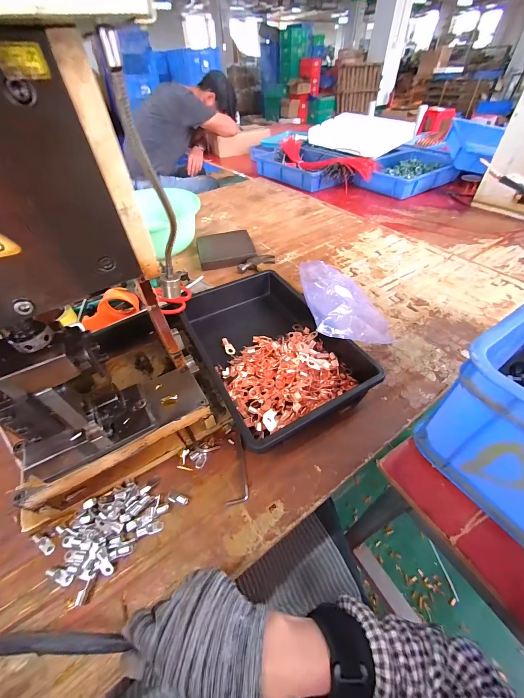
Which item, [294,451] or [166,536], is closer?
[166,536]

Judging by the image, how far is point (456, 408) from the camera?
1.148 ft

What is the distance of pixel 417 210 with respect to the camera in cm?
104.3

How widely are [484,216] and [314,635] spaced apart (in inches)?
48.70

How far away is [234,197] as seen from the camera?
1.159 meters

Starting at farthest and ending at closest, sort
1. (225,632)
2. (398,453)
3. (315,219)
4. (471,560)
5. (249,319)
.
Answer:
1. (315,219)
2. (249,319)
3. (398,453)
4. (471,560)
5. (225,632)

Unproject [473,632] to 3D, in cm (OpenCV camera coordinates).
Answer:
(56.8, 76.3, 73.4)

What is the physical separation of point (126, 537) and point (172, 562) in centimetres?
6.8

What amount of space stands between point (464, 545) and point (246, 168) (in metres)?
1.923

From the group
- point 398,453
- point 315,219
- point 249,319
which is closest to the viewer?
point 398,453

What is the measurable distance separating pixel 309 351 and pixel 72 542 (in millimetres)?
440

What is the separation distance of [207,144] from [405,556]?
7.785ft

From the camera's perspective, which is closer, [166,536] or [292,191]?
[166,536]

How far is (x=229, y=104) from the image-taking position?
1564 millimetres

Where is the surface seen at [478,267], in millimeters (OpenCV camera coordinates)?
(575, -216, 727)

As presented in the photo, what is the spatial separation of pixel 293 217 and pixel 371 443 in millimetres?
850

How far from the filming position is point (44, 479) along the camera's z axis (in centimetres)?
31.5

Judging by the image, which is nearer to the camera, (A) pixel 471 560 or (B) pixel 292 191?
(A) pixel 471 560

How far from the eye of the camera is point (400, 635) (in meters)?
0.264

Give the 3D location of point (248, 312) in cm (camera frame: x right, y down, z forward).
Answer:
(-3.1, -8.5, 63.5)

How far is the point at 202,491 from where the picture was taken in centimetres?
38.3

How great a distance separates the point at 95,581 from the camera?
1.054 ft

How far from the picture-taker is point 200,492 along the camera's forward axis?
0.383 meters
